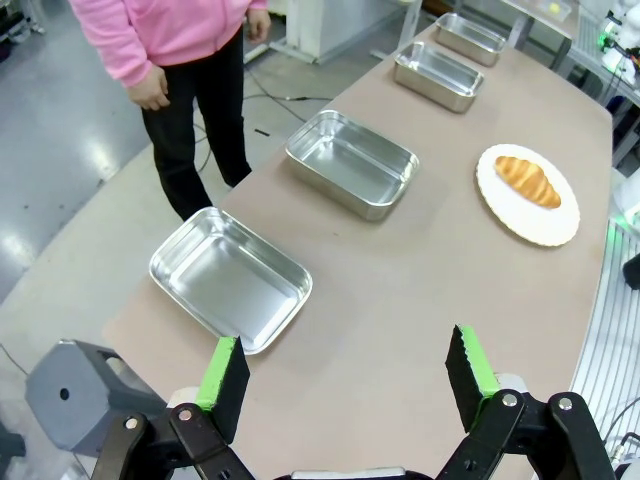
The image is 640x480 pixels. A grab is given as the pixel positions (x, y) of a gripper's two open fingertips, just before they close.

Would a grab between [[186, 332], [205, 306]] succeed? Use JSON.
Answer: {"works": true}

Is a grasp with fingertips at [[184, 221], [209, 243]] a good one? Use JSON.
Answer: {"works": true}

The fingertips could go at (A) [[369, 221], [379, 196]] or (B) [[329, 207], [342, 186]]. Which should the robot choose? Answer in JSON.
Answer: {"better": "B", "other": "off_balance"}

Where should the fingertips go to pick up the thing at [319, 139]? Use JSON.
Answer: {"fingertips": [[377, 197], [405, 218]]}

